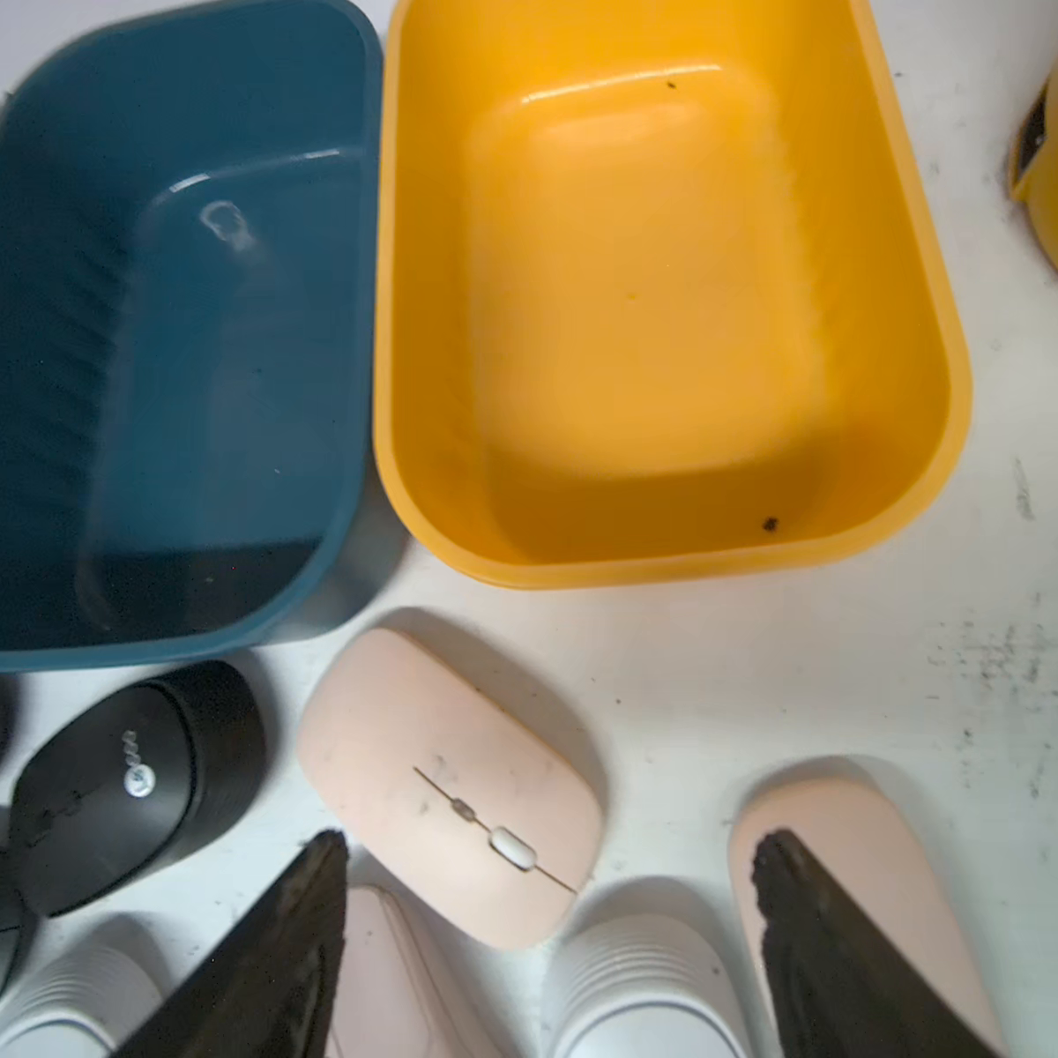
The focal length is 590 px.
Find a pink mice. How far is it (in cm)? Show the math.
Pixel: (452, 778)
Edges: (317, 687), (577, 896)
Span in pixels = √((577 − 317)² + (896 − 687)²) = 334 px
Actual span ≈ 10.6 cm
Depth = focal length × actual span / span in pixels = 590 × 10.6 / 334 = 18.7 cm
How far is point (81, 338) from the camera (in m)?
0.25
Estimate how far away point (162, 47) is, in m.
0.25
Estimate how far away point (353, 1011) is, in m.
0.17
